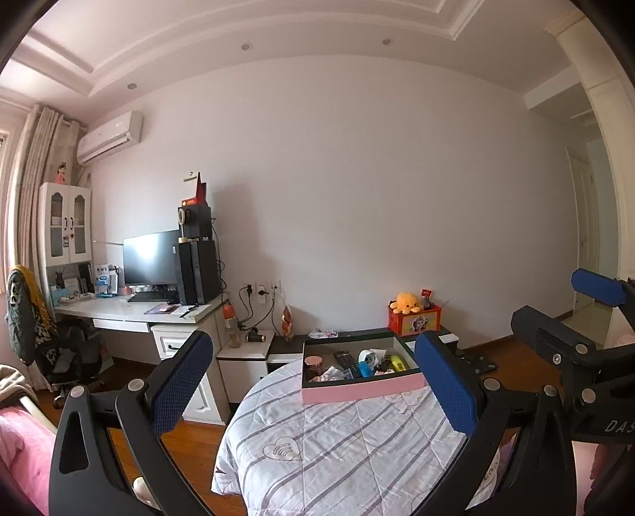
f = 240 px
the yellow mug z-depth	not visible
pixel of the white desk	(130, 310)
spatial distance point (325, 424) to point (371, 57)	2.36 m
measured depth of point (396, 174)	1.57 m
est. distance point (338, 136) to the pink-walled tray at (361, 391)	1.59 m
